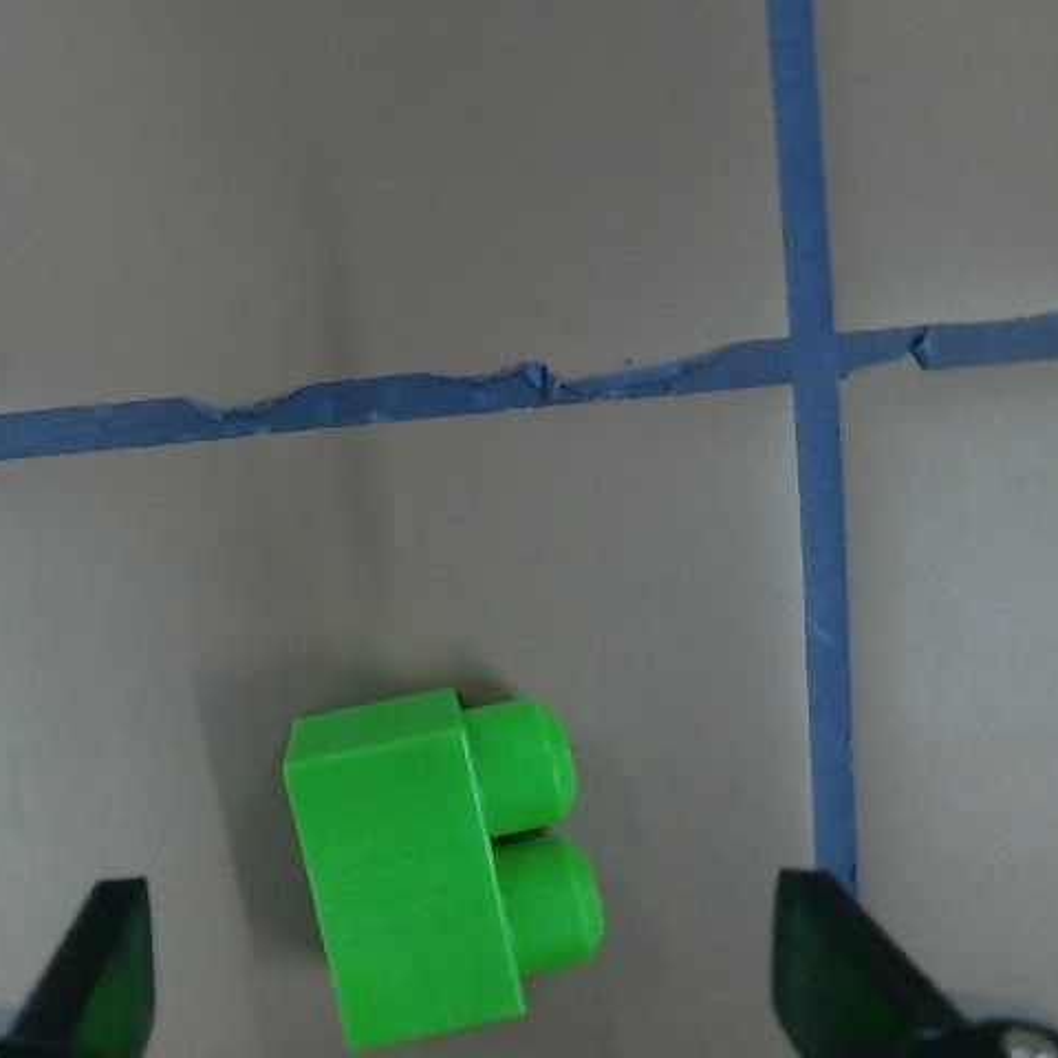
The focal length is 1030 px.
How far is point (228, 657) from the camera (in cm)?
23.5
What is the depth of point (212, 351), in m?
0.226
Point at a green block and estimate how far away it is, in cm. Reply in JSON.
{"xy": [437, 915], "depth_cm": 20.8}
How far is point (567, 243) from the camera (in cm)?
22.3
